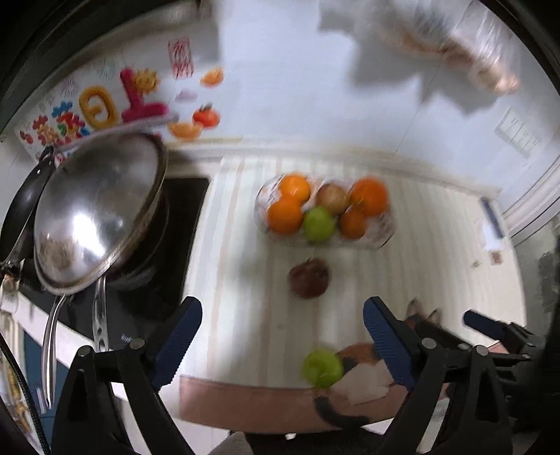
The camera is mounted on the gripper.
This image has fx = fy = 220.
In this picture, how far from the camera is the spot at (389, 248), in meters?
I'd estimate 0.404m.
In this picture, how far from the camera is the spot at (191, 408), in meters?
I'd estimate 0.248m.
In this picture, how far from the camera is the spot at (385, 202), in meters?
I'd estimate 0.377m.
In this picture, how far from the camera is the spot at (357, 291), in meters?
I'd estimate 0.362m.
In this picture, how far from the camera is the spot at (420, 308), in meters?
I'd estimate 0.349m.
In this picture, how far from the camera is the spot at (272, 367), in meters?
I'd estimate 0.297m.
